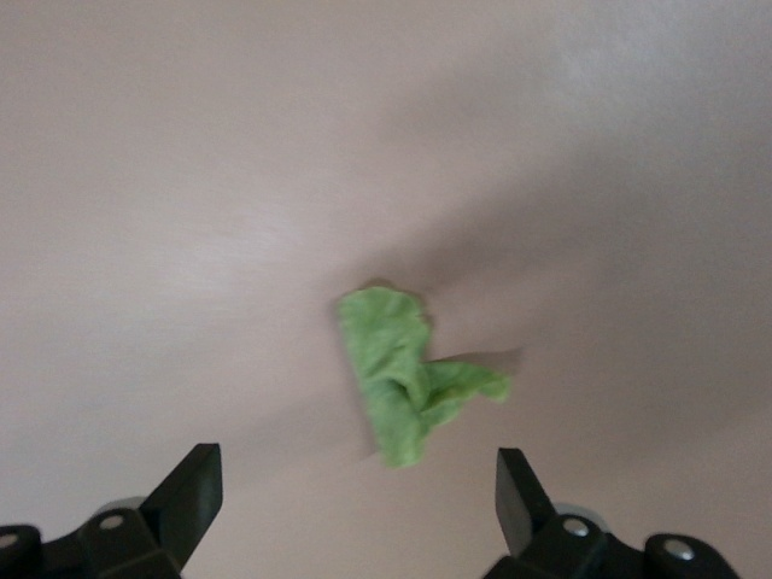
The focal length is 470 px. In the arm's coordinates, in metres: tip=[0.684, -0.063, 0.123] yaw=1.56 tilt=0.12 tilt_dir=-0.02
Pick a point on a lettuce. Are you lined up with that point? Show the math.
Lettuce: pixel (403, 379)
Going straight down, the gripper lands at: (372, 363)
Gap right in the picture ≈ 0.018 m
Gap up in the picture ≈ -0.009 m
Picture right, in the arm's axes = (cos(yaw), sin(yaw)) = (cos(1.56), sin(1.56)) = (0.011, 1.000)
Picture up, in the arm's axes = (-sin(yaw), cos(yaw)) = (-1.000, 0.011)
Move = gap right * picture right + gap up * picture up = 0.018 * (0.011, 1.000) + (-0.009) * (-1.000, 0.011) = (0.009, 0.018) m
New position = tip + move = (0.684, -0.063) + (0.009, 0.018) = (0.693, -0.045) m
Length of the move = sqrt(0.009^2 + 0.018^2) = 0.02012 m
Lined up (within 0.02 m)? 0.02012 >= 0.02, so no
